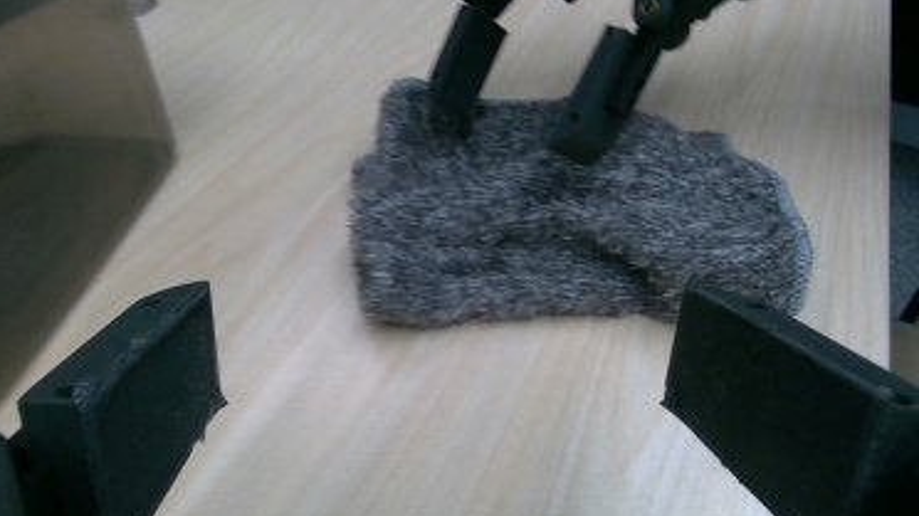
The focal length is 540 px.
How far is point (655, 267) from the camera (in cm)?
18.5
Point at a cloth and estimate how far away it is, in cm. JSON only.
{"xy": [564, 235], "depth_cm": 20.3}
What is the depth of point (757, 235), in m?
0.176
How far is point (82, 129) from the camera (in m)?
0.219
